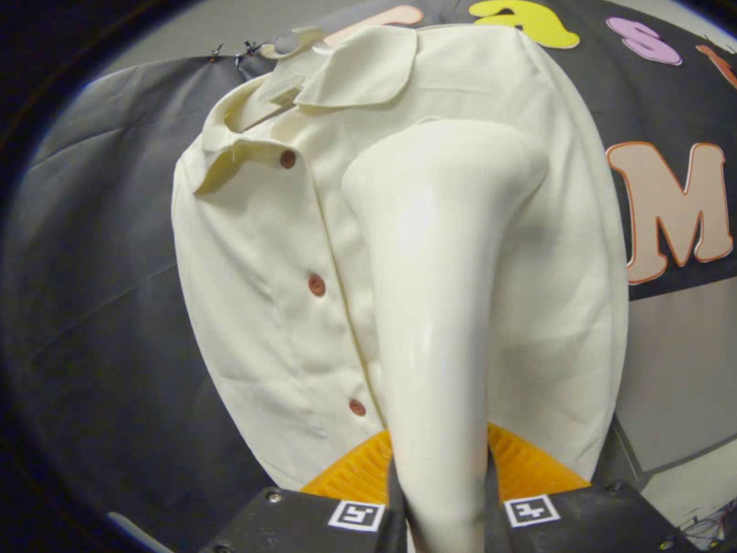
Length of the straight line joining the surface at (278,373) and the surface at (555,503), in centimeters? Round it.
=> About 22 cm apart.
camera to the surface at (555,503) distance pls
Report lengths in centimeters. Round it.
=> Estimated at 4 cm.
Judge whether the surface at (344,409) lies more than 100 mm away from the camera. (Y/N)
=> Y
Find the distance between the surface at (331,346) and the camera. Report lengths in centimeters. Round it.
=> That's 20 cm.
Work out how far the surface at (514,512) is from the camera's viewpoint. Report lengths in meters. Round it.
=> Looks like 0.05 m.
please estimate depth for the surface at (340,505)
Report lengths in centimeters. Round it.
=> Depth: 6 cm.
